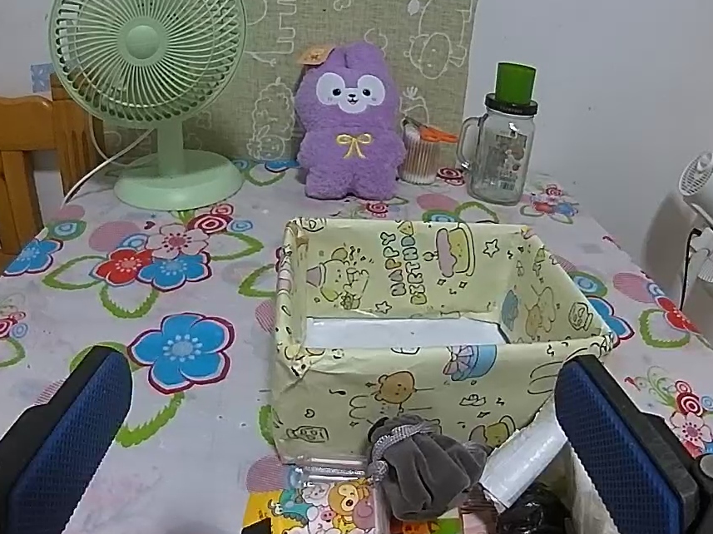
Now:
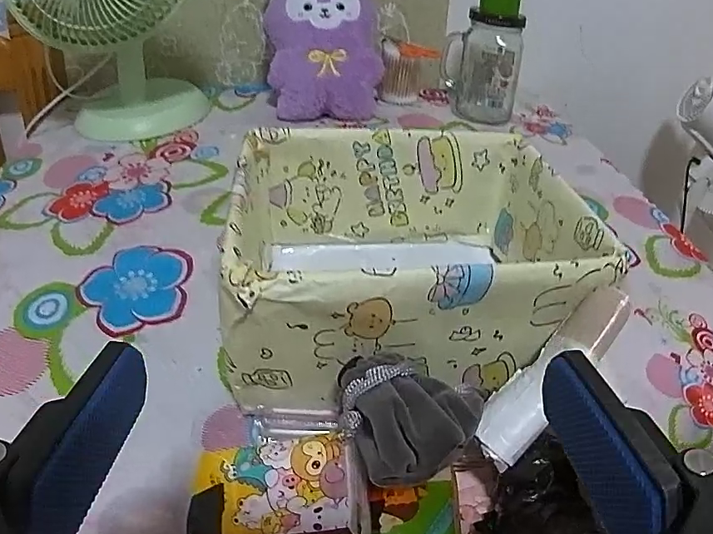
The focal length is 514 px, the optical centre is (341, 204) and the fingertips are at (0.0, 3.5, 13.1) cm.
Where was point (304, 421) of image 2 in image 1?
[338, 469]
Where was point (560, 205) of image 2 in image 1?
[558, 291]
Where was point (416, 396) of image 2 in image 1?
[432, 449]
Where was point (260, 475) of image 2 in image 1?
[303, 511]
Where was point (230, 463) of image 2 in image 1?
[276, 502]
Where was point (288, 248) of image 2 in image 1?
[319, 321]
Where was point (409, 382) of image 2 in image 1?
[427, 439]
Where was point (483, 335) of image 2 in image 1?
[488, 401]
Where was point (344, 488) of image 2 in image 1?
[372, 521]
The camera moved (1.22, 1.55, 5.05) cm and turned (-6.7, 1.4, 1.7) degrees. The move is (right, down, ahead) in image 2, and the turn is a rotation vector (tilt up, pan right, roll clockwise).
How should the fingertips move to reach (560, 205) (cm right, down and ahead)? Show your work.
Same point in image 1: (558, 291)
Lens distortion: too large to triangulate
Depth by eye ≈ 28.1 cm
Right of the camera ≈ 12.8 cm
Down from the camera ≈ 0.1 cm
Offset = (right, down, depth) − fingertips = (12.8, 0.1, 28.1) − (0.0, 3.5, 13.1) = (12.8, -3.4, 15.0) cm
Between the fingers? no
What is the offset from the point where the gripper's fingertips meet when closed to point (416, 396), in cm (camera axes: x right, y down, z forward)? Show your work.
Same point in image 1: (432, 449)
Lens distortion: too large to triangulate
Depth by eye ≈ 18.8 cm
Right of the camera ≈ 2.9 cm
Down from the camera ≈ 7.4 cm
Offset = (right, down, depth) − fingertips = (2.9, 7.4, 18.8) − (0.0, 3.5, 13.1) = (2.9, 3.9, 5.7) cm
Between the fingers? no
